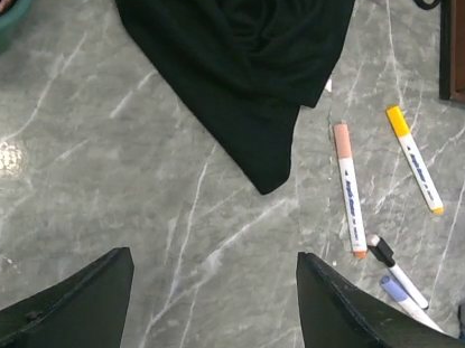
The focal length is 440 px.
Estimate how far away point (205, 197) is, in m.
0.339
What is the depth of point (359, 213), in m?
0.398
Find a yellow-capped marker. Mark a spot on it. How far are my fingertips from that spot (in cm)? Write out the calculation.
Where the fingertips would meet: at (214, 259), depth ≈ 14.9 cm
Yellow-capped marker: at (396, 115), depth ≈ 42.2 cm
Forward = object depth - fingertip depth = 42.2 - 14.9 = 27.3 cm
Right of the fingertips ≈ 16.5 cm
Down from the fingertips ≈ -10.6 cm
Total distance = √(forward² + right² + down²) = √(27.3² + 16.5² + (-10.6)²) = 33.6 cm
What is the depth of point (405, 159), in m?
0.439
